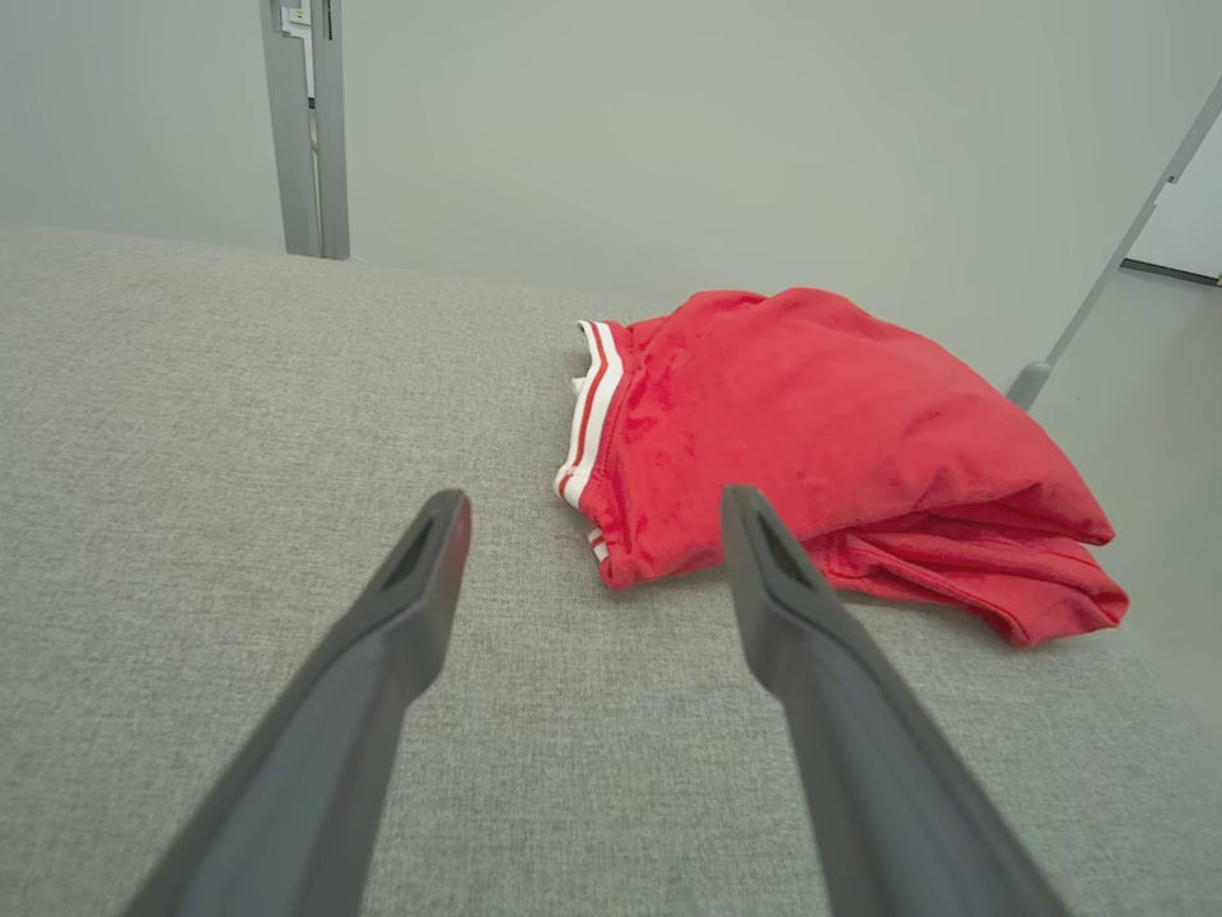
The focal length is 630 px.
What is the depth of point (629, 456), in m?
0.243
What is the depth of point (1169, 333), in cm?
210.5
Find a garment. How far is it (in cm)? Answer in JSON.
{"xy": [783, 396], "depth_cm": 26.2}
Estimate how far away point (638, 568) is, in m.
0.215
